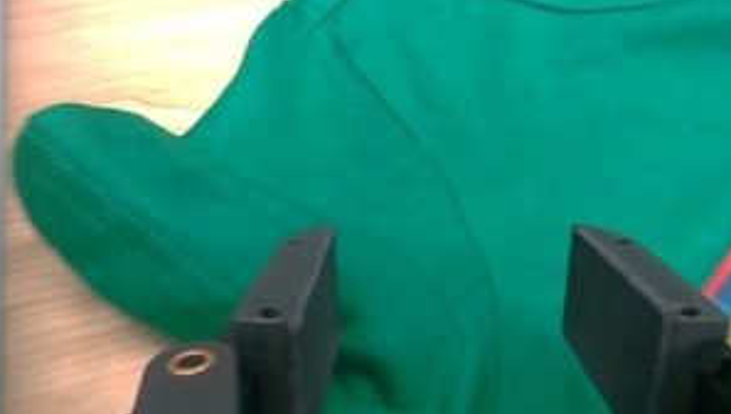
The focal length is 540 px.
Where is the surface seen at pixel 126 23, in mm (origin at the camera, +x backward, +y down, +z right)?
(-185, -61, -79)

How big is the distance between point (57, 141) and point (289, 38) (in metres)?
0.08

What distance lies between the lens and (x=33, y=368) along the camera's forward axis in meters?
0.12

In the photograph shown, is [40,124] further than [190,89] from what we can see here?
No

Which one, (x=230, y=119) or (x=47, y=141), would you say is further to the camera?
(x=230, y=119)

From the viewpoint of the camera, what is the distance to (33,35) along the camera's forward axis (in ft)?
0.59

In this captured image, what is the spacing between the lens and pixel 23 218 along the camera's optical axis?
14.3 cm

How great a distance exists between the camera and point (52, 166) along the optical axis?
5.26 inches

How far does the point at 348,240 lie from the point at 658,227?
2.98 inches

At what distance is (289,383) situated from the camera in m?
0.07

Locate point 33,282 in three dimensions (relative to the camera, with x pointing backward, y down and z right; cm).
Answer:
(-13.2, 1.8, -8.0)

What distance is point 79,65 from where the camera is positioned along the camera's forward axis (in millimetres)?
174

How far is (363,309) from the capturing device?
0.11 meters

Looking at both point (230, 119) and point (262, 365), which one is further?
point (230, 119)

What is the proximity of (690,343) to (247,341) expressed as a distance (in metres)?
0.06

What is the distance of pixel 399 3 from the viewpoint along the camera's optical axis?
0.19 meters
